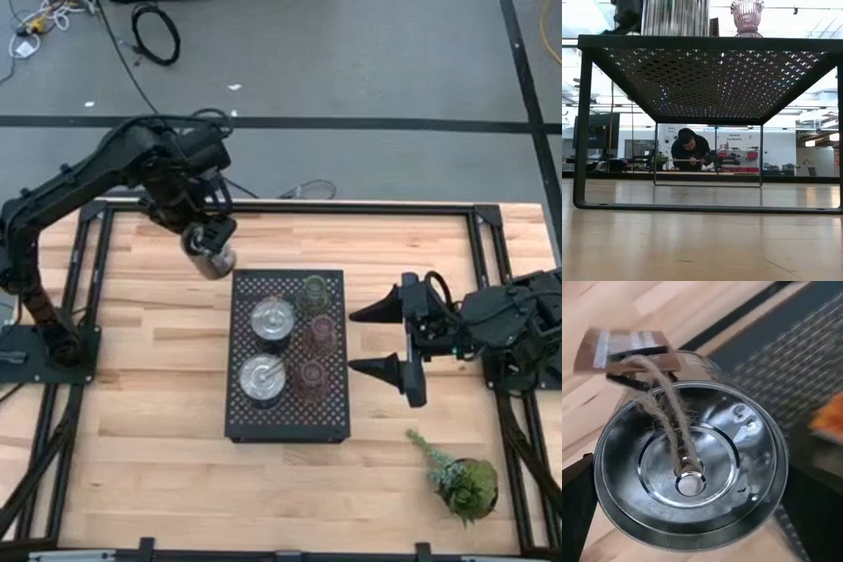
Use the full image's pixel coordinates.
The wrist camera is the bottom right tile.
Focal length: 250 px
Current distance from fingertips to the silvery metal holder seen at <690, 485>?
1.9 centimeters
